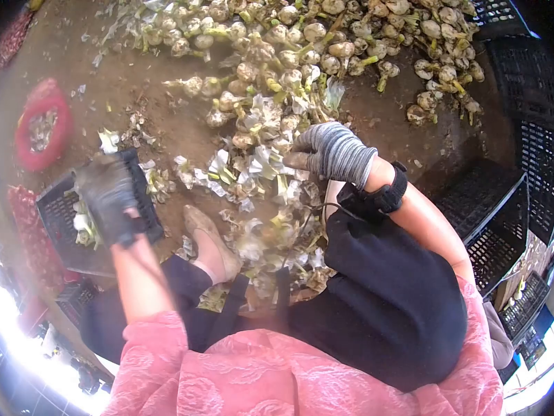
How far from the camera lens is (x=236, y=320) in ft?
1.16

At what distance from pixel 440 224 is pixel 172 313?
1.296ft

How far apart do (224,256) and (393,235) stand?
408 mm

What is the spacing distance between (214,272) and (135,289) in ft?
0.82

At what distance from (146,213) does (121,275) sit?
0.33 metres

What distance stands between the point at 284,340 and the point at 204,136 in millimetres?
464

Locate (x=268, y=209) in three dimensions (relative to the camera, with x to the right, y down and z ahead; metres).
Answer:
(-0.023, 0.005, 0.553)

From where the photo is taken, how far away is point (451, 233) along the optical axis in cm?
21.2

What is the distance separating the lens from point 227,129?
0.48m

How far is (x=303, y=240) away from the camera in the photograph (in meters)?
0.55

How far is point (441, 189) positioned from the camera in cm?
47.0

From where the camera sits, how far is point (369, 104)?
1.391 ft

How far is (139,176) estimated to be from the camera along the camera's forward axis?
502 millimetres

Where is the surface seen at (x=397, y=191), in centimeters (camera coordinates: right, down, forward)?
(14.1, -2.1, 21.9)

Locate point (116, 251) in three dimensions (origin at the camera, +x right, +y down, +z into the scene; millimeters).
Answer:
(-233, 60, 243)

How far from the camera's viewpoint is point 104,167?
0.926 feet

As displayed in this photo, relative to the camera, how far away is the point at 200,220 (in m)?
0.52

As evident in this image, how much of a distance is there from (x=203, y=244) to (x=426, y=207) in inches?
18.76
